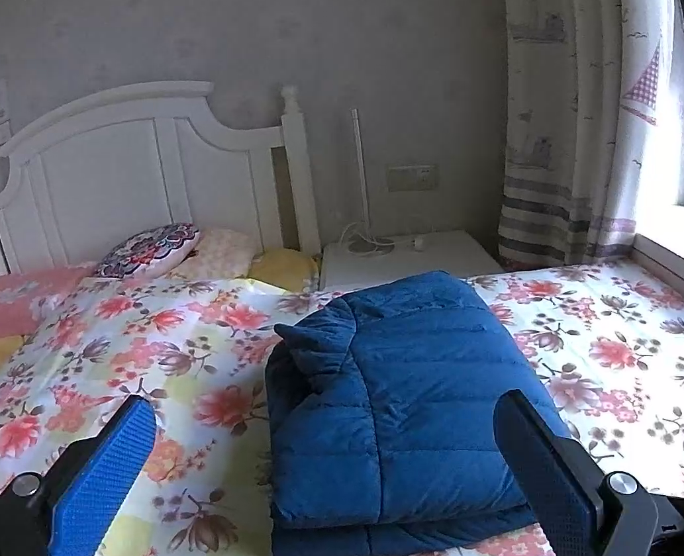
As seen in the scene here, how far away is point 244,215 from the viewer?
1362 millimetres

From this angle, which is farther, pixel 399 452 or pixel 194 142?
pixel 194 142

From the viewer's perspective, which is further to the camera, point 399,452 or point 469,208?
point 469,208

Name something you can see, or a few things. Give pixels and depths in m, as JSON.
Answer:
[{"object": "floral bedsheet", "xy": [202, 522], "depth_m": 0.323}, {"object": "white wooden headboard", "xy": [138, 164], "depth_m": 1.277}, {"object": "dark blue quilted puffer jacket", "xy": [402, 416], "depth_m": 0.306}]

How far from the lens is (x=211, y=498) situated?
0.350 metres

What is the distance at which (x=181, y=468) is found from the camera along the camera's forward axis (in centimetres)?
38.5

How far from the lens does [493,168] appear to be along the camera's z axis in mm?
1359

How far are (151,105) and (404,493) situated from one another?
1399 mm

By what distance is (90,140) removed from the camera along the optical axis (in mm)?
1229

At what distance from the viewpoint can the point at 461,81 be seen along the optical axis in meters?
1.232

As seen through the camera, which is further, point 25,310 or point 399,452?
point 25,310

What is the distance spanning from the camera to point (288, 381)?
429mm

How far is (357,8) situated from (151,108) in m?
0.779

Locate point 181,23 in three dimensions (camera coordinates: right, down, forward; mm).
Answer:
(-543, -889, 1125)

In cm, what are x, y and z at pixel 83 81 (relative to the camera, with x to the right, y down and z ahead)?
(-96.6, -75.6, 117.4)

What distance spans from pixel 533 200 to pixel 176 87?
1.201 metres

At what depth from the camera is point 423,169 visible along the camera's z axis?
53.42 inches

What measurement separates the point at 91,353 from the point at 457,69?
4.365 ft
